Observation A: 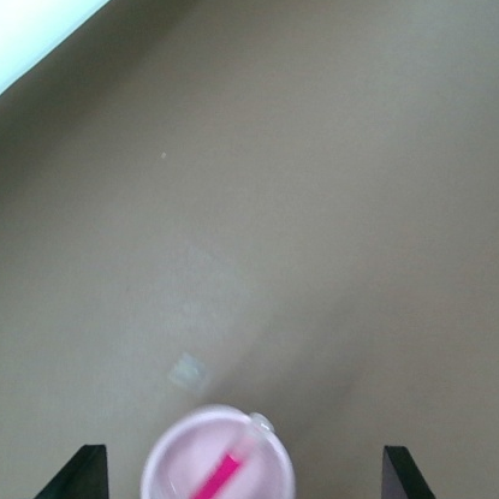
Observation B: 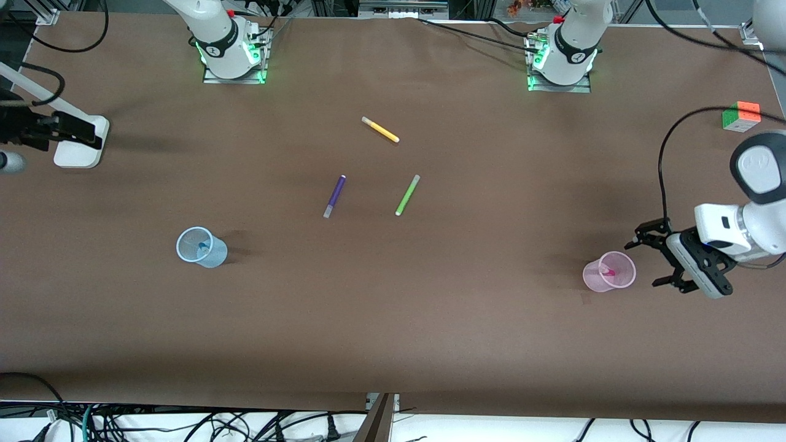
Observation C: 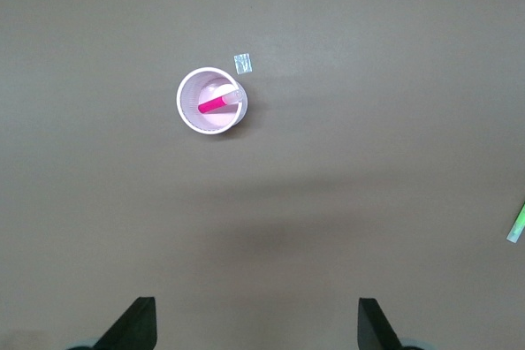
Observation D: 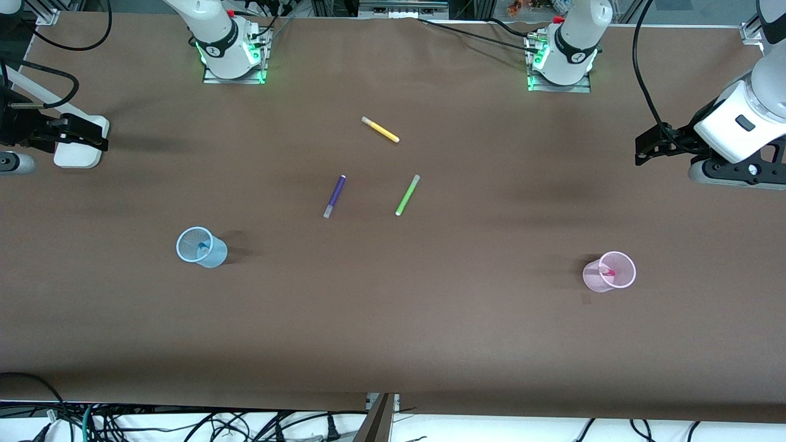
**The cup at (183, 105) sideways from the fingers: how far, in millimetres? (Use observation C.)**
Left: 128 millimeters

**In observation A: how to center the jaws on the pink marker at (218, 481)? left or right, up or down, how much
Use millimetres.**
Left: 31 millimeters, down: 92 millimeters

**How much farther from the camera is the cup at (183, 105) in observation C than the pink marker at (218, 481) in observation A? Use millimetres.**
163 millimeters

